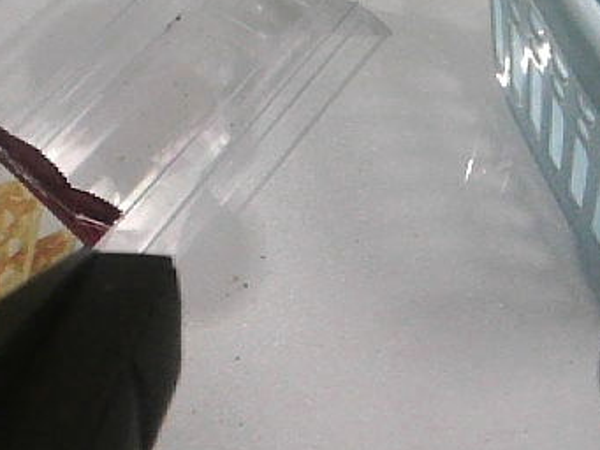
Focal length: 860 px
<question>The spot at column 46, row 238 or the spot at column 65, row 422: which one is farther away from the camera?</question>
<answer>The spot at column 46, row 238 is farther.</answer>
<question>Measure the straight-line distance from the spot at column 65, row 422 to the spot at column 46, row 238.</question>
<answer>About 0.286 m.</answer>
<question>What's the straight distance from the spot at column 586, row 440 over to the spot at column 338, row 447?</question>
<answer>About 0.098 m, straight-line.</answer>
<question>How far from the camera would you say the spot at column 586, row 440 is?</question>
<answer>Somewhere near 0.343 m.</answer>
